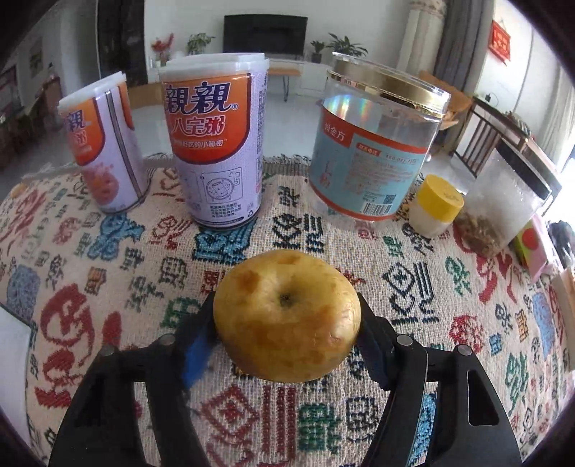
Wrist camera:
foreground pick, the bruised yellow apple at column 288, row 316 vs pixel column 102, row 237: the bruised yellow apple at column 288, row 316
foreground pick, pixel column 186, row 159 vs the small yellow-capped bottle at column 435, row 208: pixel column 186, row 159
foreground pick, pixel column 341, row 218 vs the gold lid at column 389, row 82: the gold lid at column 389, row 82
